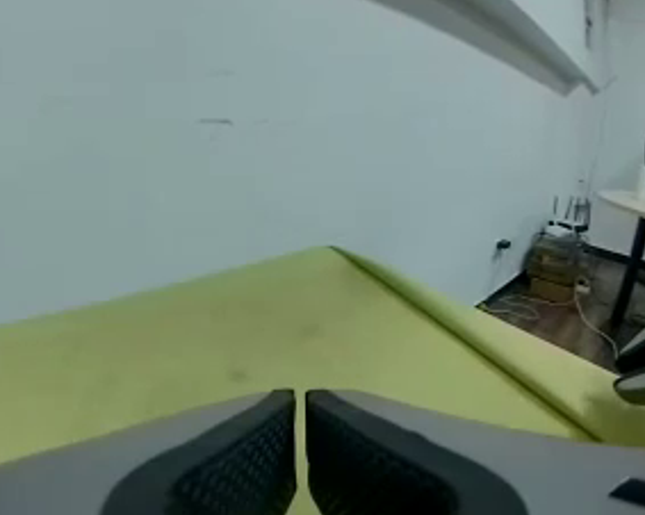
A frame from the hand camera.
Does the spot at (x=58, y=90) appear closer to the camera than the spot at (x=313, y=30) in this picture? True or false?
True
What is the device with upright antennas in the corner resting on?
a stack of boxes
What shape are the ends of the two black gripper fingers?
They narrow toward blunt tips that nearly meet in the middle.
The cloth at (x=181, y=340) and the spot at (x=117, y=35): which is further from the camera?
The spot at (x=117, y=35)
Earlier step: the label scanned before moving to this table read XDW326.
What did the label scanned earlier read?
The label scanned earlier read XDW326.
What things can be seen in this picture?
gripper fingers, yellow-green cloth, white wall, boxes, device with antennas, cables, part of a table
